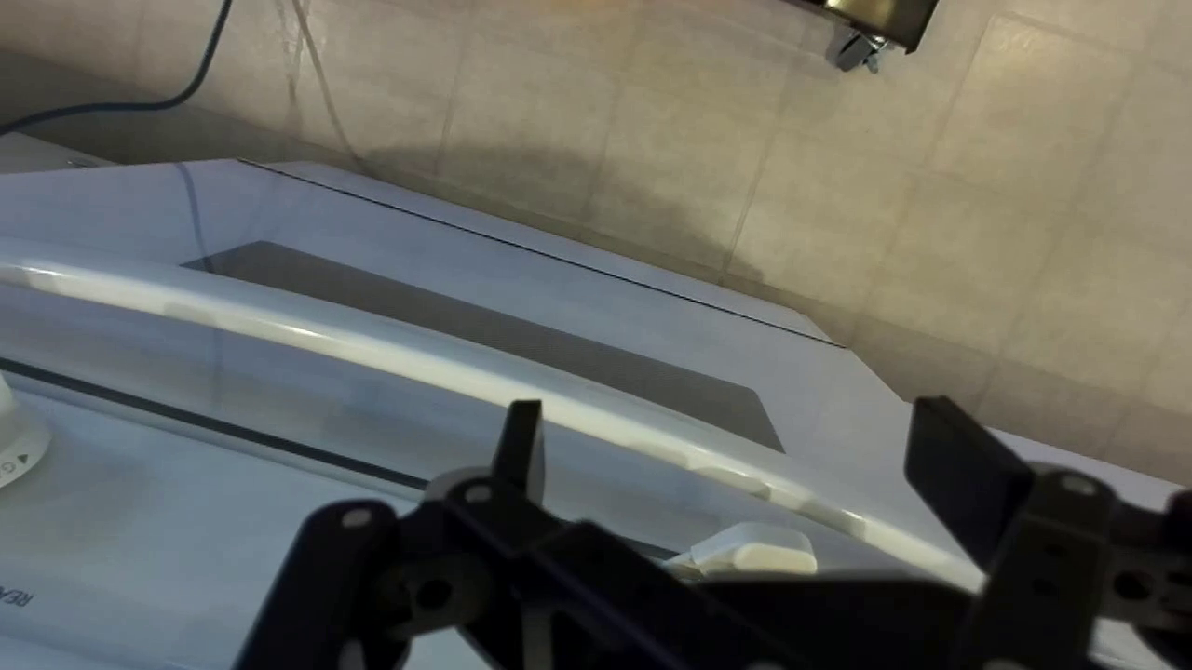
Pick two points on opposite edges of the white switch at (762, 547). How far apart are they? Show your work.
Real span ≈ 4.7 cm
Opposite edges: (686, 551), (812, 546)
Span in pixels = √((812 - 686)² + (551 - 546)²) = 126 px
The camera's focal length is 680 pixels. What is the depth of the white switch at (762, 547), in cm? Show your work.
Distance = focal length × real span / span in pixels = 680 × 4.7 / 126 = 25.4 cm
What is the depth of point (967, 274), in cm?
106.5
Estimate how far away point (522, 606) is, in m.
0.097
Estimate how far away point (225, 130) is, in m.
1.044
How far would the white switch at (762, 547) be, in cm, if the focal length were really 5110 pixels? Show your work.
Distance = focal length × real span / span in pixels = 5110 × 4.7 / 126 = 190.6 cm
